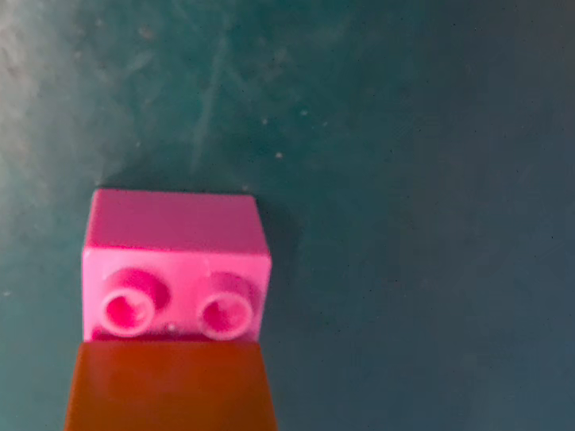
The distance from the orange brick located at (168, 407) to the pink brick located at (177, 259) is 0.8 in.
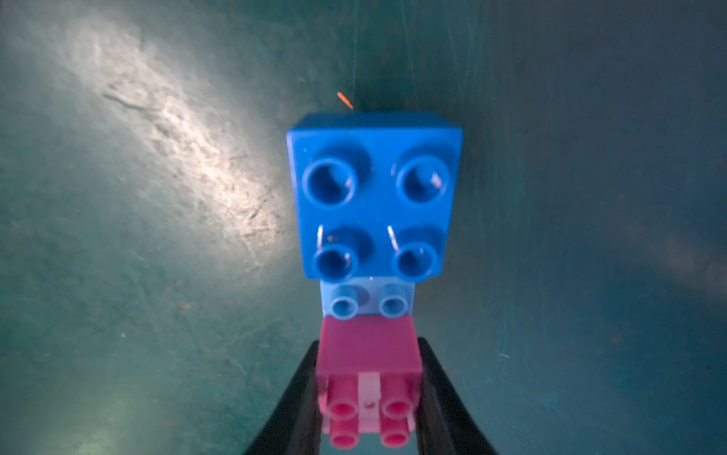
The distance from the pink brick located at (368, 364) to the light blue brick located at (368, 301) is 0.7 in.
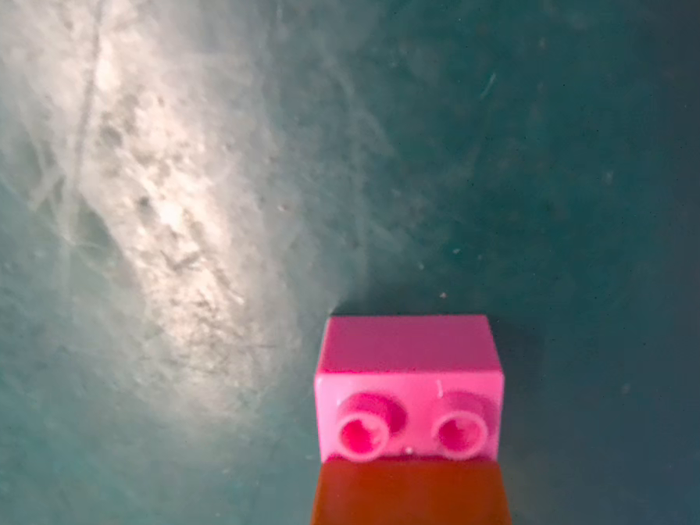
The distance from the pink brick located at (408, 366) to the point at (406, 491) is 0.7 in.
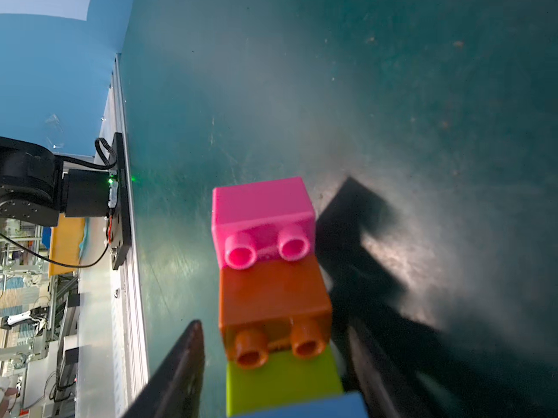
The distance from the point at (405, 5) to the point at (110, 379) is 18.7 in.
